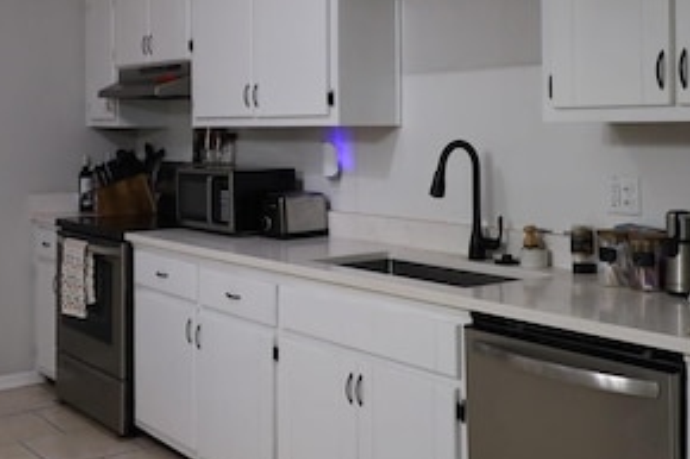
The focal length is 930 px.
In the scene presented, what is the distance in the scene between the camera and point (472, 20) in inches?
129

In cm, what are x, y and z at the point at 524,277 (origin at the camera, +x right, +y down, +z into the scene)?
(55, 14, 294)

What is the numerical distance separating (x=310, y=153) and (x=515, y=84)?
113cm

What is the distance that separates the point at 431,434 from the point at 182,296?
1.40 metres

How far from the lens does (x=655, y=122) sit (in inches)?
105

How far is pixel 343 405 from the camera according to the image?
2.98 metres

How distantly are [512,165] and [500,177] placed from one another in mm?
64

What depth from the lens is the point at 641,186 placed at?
9.33ft

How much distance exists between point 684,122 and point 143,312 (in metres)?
2.34

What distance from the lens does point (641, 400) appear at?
2169mm

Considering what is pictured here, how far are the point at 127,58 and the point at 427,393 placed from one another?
108 inches

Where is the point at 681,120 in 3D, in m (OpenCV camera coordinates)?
(0.85, -0.28, 2.42)

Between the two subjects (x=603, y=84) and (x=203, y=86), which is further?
(x=203, y=86)

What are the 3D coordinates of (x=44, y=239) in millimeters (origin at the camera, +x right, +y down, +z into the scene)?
(-1607, 52, 4843)

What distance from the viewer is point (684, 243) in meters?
2.52

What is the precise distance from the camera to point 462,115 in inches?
132

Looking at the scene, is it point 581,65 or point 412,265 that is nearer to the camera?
point 581,65

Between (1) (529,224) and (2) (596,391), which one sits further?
(1) (529,224)

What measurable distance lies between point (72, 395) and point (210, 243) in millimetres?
1366

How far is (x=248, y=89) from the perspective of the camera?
382 centimetres

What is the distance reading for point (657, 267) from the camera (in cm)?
261

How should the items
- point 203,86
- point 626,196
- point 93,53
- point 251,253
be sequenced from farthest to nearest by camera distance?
point 93,53, point 203,86, point 251,253, point 626,196

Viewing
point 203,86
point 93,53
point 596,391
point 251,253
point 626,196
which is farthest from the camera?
point 93,53
